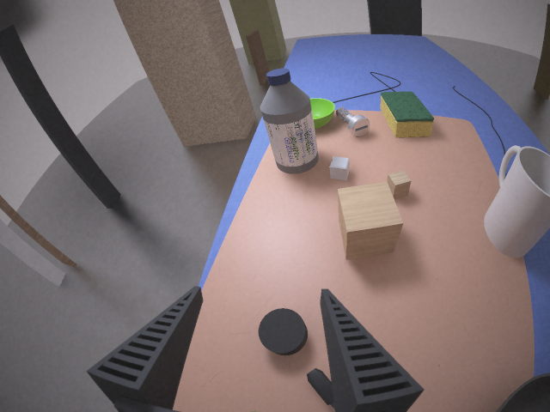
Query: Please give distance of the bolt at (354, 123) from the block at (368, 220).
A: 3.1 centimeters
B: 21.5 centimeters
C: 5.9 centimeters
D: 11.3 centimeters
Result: B
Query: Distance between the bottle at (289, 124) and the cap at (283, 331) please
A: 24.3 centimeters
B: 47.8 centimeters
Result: A
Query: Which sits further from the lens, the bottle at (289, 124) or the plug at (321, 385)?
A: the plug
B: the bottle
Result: B
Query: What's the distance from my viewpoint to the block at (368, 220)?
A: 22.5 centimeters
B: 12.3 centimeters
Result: A
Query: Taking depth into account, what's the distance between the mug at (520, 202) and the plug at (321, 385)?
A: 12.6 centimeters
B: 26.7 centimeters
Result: B
